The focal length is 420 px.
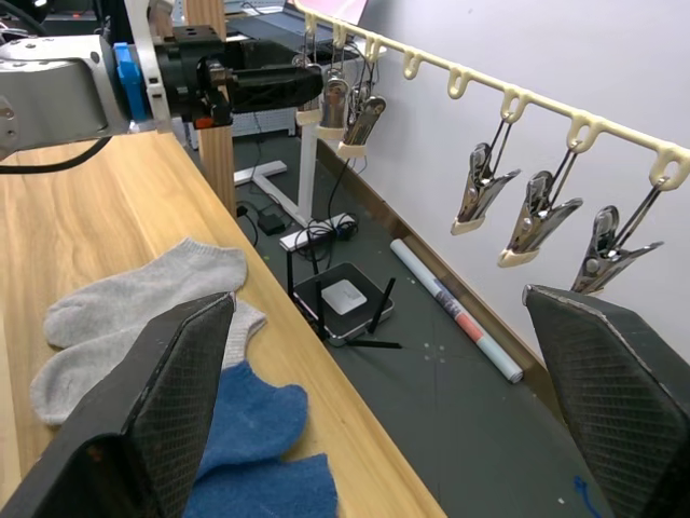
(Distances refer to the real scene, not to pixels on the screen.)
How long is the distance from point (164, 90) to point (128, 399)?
0.265 meters

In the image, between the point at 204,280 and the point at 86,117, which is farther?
the point at 204,280

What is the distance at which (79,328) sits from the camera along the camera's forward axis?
348 millimetres

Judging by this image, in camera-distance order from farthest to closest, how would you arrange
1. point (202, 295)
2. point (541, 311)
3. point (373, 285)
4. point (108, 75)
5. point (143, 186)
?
point (373, 285)
point (143, 186)
point (202, 295)
point (108, 75)
point (541, 311)

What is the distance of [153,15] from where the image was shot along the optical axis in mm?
265

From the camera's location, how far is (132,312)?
0.374 meters

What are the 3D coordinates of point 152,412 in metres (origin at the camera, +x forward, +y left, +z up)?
(0.063, 0.029, -0.024)

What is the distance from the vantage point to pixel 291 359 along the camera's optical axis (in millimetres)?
366

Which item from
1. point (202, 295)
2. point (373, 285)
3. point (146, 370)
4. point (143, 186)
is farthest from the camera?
point (373, 285)

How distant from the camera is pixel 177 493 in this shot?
70 millimetres

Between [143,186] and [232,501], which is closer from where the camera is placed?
[232,501]

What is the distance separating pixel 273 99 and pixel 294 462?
25.9cm

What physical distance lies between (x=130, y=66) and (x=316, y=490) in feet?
0.978

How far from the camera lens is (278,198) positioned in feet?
5.001

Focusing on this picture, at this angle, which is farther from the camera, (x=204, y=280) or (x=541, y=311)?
(x=204, y=280)

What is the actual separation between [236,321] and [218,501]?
0.490 feet

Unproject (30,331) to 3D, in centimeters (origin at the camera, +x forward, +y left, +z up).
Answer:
(35.6, 27.3, -6.5)

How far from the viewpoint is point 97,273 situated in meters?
0.417

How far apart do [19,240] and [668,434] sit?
556mm

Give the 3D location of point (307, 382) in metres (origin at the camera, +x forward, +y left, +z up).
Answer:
(0.351, 0.033, -0.106)

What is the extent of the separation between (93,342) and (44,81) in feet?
0.654

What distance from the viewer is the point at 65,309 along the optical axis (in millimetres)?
359

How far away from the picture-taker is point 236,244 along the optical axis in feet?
1.535
